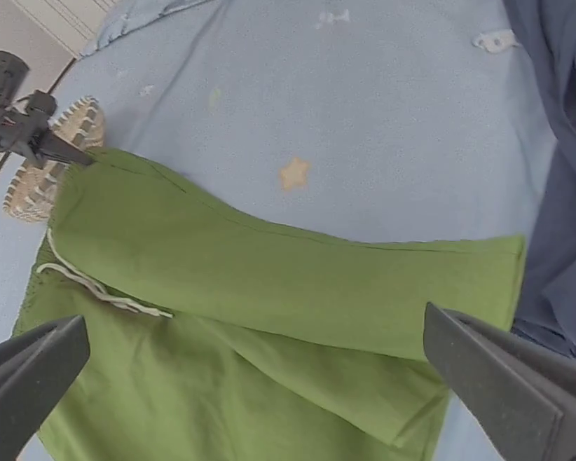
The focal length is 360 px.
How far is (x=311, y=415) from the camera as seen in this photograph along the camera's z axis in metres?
0.237

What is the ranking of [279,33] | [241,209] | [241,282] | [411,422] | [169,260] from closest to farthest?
[411,422] < [241,282] < [169,260] < [241,209] < [279,33]

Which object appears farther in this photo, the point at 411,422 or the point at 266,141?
the point at 266,141

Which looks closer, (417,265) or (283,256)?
(417,265)

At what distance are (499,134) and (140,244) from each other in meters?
0.335

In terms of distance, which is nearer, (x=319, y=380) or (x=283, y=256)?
(x=319, y=380)

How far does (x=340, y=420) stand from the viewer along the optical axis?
22.9 cm

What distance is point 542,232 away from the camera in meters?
0.208

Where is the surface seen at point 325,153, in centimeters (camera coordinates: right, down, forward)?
(3.6, -7.1, 34.0)

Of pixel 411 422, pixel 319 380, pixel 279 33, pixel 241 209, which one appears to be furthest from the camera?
pixel 279 33

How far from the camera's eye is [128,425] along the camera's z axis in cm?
30.1

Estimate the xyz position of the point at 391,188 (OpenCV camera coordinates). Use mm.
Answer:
(83, -31, 289)

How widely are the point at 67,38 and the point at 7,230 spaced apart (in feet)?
6.137

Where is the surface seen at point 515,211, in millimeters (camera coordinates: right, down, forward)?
(154, -6, 229)

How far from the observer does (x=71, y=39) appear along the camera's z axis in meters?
1.875

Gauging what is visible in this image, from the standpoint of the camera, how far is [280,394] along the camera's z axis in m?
0.253

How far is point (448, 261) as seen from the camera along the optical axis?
184mm

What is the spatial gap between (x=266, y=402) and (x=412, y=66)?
0.319 meters

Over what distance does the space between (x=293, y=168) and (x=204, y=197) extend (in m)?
0.103

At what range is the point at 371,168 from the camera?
0.307 metres

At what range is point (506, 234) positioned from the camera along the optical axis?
0.751 ft

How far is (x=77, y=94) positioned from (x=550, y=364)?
1.152 meters

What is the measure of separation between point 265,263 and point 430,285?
12.7cm
